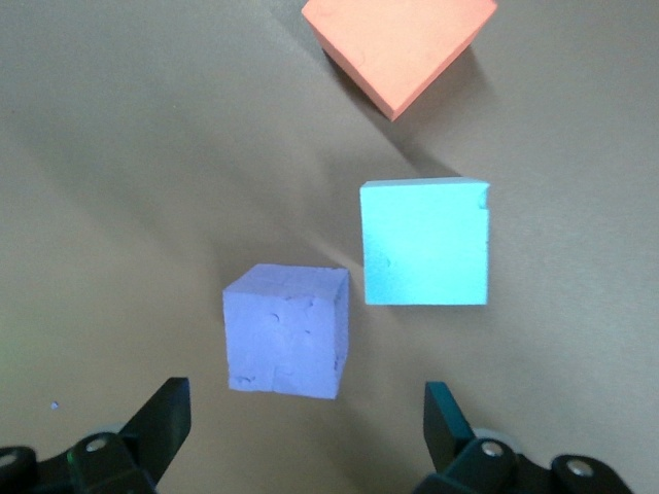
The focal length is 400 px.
distance from fingertips to the orange block located at 396,46? Reply in plain English. Measured from the fingertips, the orange block located at 396,46 is 15.7 centimeters away.
Sideways move to line up with the purple block located at 286,329, please. Reply in plain English. The sideways correction needed to align the end effector with the purple block located at 286,329 is 1.4 centimeters to the left.
how far till the fingertips are even with the purple block located at 286,329
Reply in plain English. The along-axis distance from the fingertips to the purple block located at 286,329 works out to 5.0 centimeters.
